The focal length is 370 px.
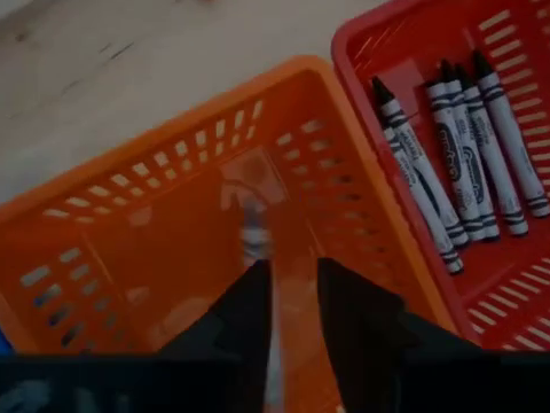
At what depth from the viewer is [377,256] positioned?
140mm

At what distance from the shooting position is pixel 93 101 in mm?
150

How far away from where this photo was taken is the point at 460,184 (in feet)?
0.598

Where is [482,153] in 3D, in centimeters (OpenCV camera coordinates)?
(10.3, -2.7, 18.7)

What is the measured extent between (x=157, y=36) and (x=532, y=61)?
0.165 metres

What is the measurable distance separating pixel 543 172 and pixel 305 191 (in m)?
0.125

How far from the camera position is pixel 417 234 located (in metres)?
0.125

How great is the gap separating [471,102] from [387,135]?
0.047 metres

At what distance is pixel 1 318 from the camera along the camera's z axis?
0.310ft

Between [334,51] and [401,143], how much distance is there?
0.077 meters

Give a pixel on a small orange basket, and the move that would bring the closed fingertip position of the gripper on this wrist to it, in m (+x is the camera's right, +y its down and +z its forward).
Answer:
(125, 242), offset (-0.070, -0.005, 0.044)

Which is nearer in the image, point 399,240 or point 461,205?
point 399,240

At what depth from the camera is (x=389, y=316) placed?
69 millimetres

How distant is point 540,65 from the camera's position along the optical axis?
6.54 inches

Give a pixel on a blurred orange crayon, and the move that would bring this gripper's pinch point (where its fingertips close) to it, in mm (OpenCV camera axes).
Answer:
[258,230], offset (-15, -10, 57)

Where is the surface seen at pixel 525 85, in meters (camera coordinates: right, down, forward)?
(0.117, -0.056, 0.175)

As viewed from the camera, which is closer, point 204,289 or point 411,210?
point 411,210

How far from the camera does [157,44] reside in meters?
0.155

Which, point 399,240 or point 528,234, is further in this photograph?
point 528,234
